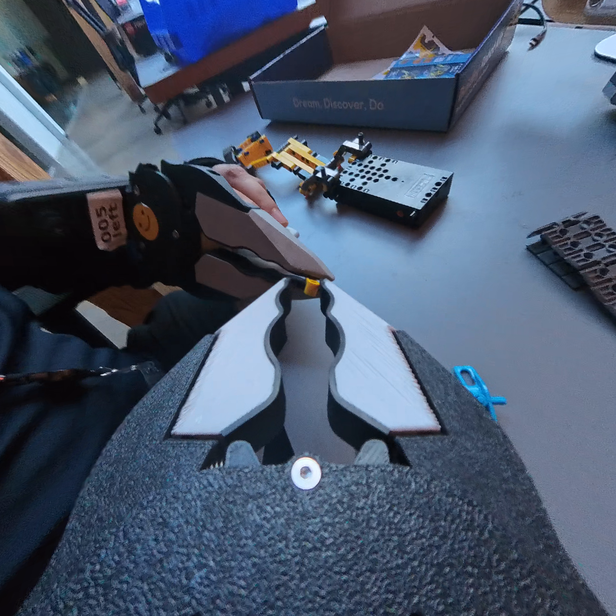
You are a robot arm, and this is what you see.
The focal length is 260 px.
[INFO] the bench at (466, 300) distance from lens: 20.0 centimeters
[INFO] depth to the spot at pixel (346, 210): 29.1 centimeters
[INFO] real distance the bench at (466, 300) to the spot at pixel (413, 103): 26.1 centimeters
